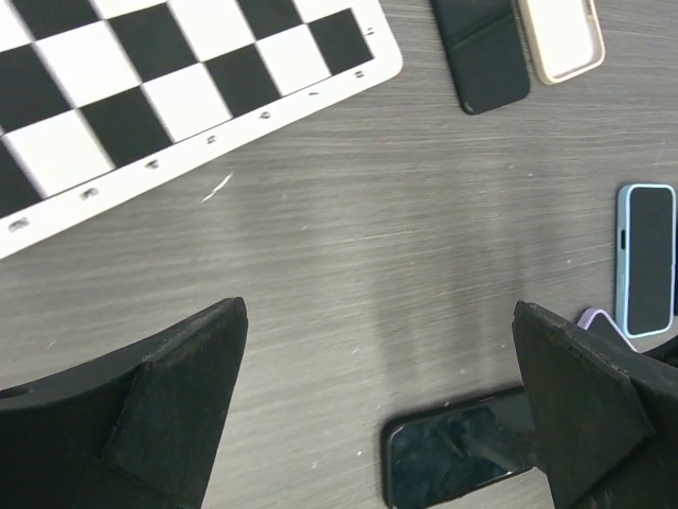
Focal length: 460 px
how much further does the gripper need to advance to be level with the beige phone case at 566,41
A. 31.7cm B. 22.5cm
Answer: A. 31.7cm
Along the approach direction, how far must the gripper still advance to reach the black phone at 475,21?
A. 115.1cm B. 45.5cm C. 28.6cm D. 72.3cm
Answer: C. 28.6cm
Lateral shift needed to align the end effector with the black phone at 475,21?
A. 7.3cm left B. 7.3cm right
Answer: B. 7.3cm right
hmm, the beige phone case... left of my hand or right?
A. right B. left
Answer: A. right
